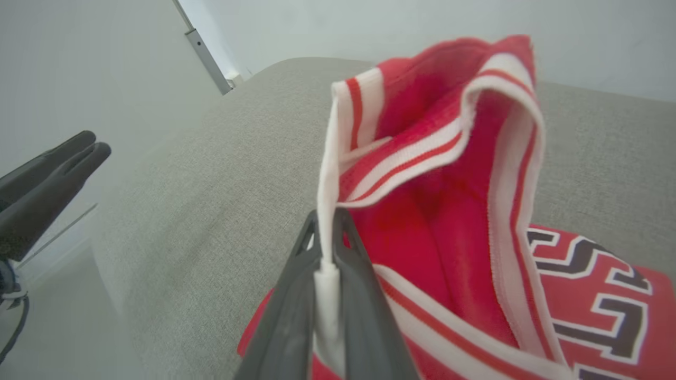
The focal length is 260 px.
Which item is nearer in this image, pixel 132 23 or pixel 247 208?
pixel 247 208

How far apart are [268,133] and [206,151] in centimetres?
10.3

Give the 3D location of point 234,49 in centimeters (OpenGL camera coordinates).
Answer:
(-37.4, 57.2, -91.3)

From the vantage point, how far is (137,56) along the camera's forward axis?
2.844 feet

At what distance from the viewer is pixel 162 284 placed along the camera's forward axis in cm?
24.3

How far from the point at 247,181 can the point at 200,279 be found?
11.2 centimetres

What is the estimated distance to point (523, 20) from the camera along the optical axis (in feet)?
1.25

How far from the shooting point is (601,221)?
154 millimetres

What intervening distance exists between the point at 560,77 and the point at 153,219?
61.9cm

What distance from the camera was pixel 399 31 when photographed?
0.51 meters

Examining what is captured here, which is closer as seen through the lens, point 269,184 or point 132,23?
point 269,184

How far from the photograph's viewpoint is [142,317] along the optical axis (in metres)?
0.23

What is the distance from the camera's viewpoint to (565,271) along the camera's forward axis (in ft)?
0.46

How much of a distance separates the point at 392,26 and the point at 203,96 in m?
0.87

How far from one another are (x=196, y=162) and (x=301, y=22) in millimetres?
511

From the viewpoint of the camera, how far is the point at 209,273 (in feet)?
0.75

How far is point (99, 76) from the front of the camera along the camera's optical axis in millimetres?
778

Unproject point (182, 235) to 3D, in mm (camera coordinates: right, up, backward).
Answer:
(-166, -27, -273)

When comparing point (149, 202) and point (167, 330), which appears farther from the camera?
point (149, 202)

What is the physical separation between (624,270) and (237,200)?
0.30 m

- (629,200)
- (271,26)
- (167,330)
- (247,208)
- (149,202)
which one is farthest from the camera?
(271,26)

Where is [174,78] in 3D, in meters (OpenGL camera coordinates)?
(-0.621, 0.493, -0.958)

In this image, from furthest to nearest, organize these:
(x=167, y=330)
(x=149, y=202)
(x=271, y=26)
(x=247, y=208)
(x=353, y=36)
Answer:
(x=271, y=26)
(x=353, y=36)
(x=149, y=202)
(x=247, y=208)
(x=167, y=330)
